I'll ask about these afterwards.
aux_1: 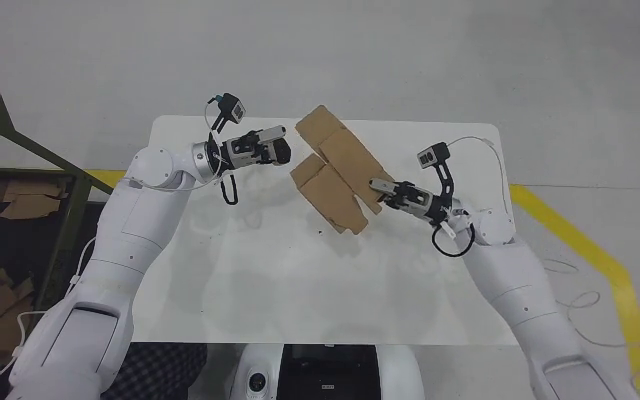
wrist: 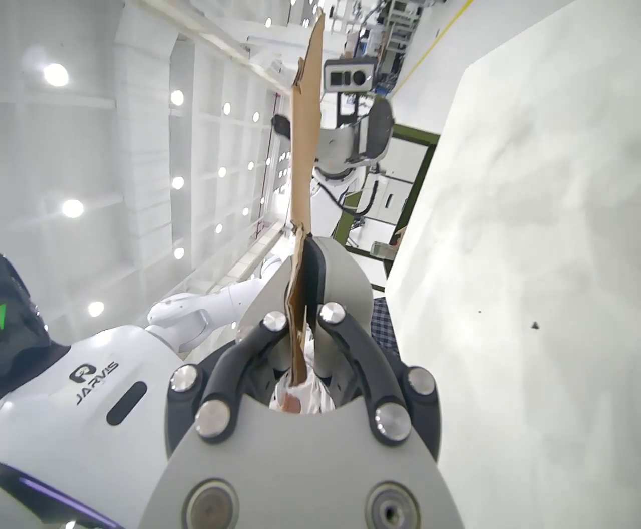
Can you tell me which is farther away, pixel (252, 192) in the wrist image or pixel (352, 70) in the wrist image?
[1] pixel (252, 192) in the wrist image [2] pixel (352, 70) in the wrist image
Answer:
[1]
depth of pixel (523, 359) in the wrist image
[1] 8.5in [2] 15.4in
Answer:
[1]
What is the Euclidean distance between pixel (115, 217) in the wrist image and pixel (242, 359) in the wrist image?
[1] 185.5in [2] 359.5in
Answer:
[1]
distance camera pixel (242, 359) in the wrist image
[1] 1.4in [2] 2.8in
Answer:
[2]
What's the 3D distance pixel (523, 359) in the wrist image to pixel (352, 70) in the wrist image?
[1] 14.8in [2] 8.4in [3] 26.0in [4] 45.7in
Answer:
[1]
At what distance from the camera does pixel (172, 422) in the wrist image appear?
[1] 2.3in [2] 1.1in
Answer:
[1]
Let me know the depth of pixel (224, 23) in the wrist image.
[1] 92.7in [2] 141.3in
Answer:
[2]
